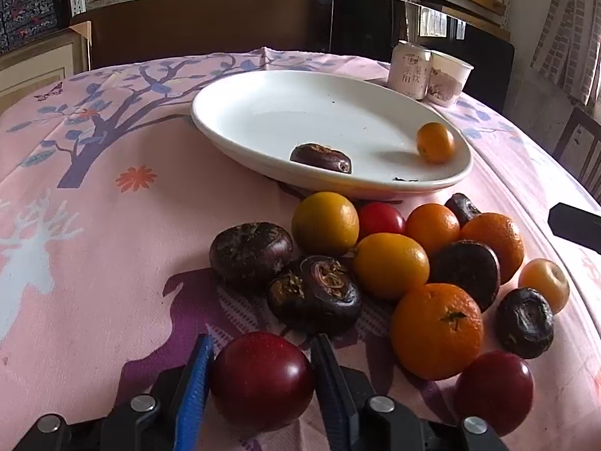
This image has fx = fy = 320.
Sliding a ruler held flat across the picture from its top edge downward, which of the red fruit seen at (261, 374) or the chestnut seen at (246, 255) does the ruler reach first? the chestnut
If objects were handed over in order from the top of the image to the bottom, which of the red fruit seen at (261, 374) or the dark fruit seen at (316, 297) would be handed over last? the red fruit
